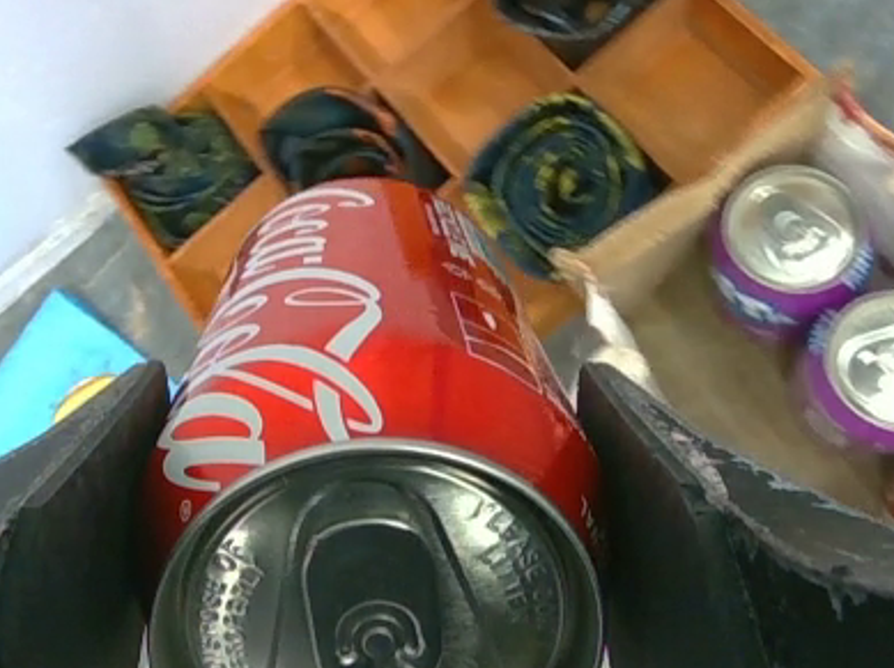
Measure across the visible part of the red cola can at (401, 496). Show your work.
True size ≈ 5.7 cm
Endpoints: (145, 496), (596, 496)
Apparent size = 596 - 145 = 451 px
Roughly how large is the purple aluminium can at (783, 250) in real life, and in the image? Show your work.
True size ≈ 6.4 cm
Endpoints: (722, 295), (850, 201)
Apparent size = sqrt((850 - 722)^2 + (295 - 201)^2) = 159 px
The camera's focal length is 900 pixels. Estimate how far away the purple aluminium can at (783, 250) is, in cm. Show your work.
Depth = focal length * true size / apparent size = 900 * 6.4 / 159 = 36.2 cm
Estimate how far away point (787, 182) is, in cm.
37.3
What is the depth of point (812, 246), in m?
0.37
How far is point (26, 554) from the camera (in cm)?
8.2
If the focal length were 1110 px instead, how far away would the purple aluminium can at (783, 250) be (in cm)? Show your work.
Depth = focal length * true size / apparent size = 1110 * 6.4 / 159 = 44.7 cm
